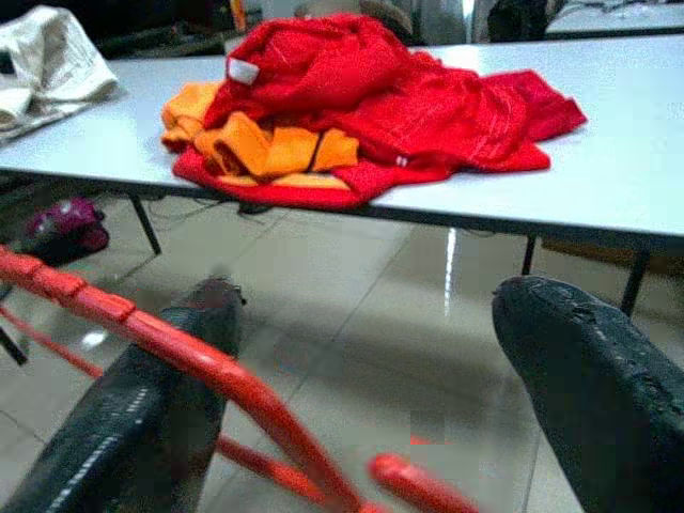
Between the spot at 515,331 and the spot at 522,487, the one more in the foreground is the spot at 515,331.
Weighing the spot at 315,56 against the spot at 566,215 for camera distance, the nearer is the spot at 566,215.
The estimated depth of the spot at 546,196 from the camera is 0.362m.
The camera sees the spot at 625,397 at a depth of 0.061m.
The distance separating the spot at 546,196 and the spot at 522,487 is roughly 0.698m.
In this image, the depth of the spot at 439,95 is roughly 0.492m.
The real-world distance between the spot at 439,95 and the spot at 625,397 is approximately 0.480m.
